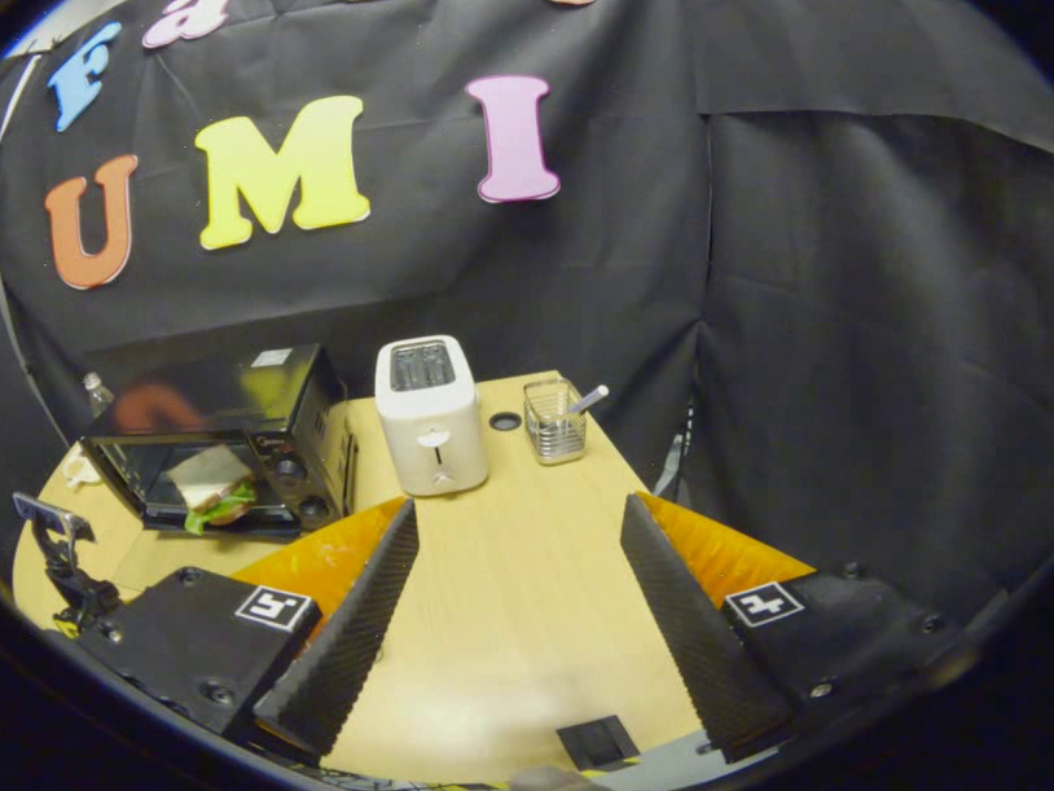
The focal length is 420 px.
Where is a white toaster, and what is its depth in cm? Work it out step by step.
Pixel: (426, 382)
Edges: (382, 423), (478, 408)
Apparent size = sqrt((478 - 382)^2 + (423 - 408)^2) = 97 px
Real size ≈ 11.5 cm
Distance from the camera = focal length * real size / apparent size = 420 * 11.5 / 97 = 49.8 cm
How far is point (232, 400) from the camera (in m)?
0.416
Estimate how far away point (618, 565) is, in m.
0.389
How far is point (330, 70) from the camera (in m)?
0.594
